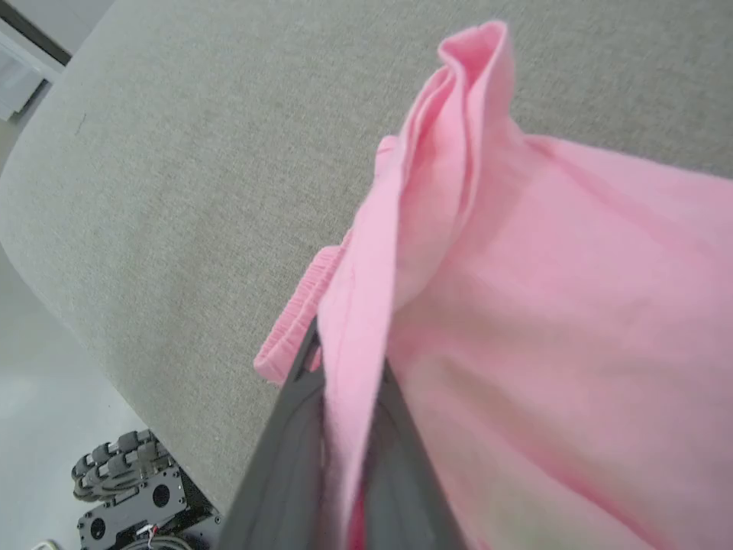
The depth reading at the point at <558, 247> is 15 cm.
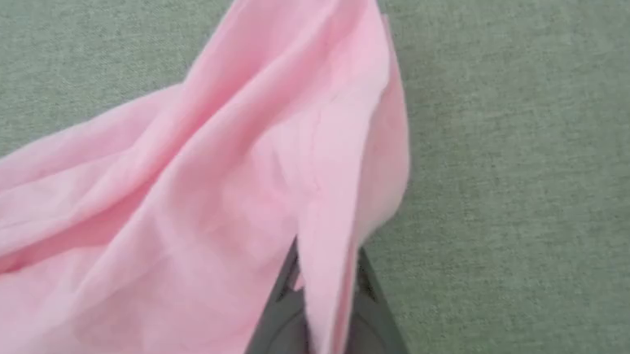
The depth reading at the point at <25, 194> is 15 cm.
